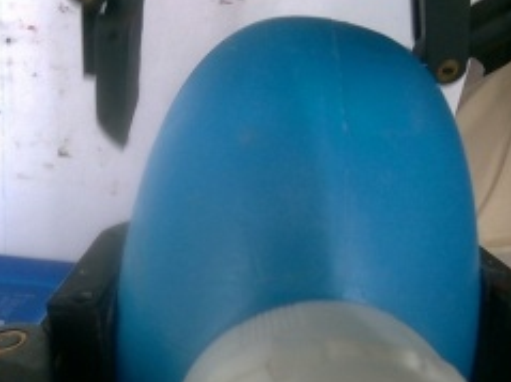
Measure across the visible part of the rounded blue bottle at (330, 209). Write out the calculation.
True size ~ 6.3 cm
Edge pixels: (122, 276), (464, 166)
Apparent size = sqrt((464 - 122)**2 + (276 - 166)**2) = 359 px
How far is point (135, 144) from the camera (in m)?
0.31
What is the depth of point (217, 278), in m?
0.07
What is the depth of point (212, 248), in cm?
7.3
